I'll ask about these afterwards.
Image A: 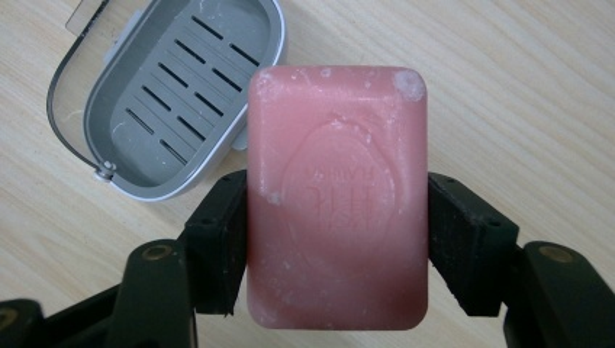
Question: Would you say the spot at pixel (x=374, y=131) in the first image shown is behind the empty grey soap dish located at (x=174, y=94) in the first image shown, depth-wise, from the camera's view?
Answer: Nope.

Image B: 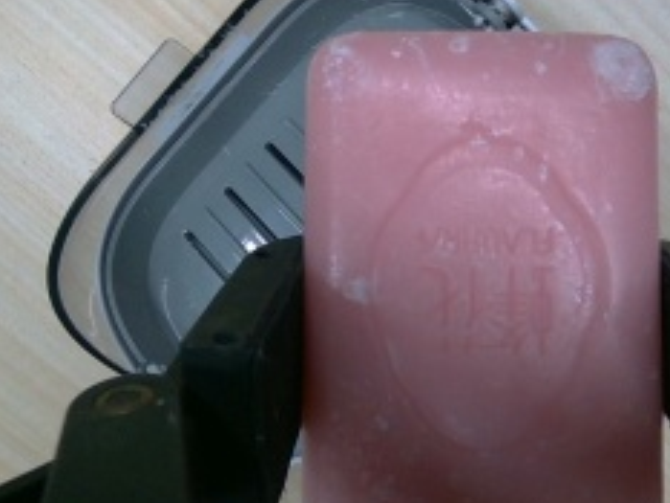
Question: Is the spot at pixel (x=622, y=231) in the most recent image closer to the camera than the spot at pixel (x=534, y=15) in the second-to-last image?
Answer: Yep.

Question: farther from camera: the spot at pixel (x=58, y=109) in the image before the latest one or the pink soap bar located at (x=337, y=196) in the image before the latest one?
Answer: The spot at pixel (x=58, y=109) in the image before the latest one.

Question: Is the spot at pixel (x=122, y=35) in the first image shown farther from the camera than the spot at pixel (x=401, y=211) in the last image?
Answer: Yep.

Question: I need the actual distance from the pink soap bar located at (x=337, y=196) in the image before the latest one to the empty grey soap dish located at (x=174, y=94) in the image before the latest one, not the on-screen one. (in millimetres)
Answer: 136 millimeters.

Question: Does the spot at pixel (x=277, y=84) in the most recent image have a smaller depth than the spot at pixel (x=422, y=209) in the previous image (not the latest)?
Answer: Nope.

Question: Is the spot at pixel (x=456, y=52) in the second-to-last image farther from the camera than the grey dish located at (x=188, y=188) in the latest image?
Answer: Yep.

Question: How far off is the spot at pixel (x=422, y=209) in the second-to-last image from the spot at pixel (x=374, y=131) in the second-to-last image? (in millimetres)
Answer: 26 millimeters.

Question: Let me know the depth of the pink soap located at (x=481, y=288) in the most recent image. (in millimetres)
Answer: 82 millimeters.

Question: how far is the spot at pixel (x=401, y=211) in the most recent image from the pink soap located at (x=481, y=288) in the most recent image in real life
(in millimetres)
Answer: 15 millimeters.

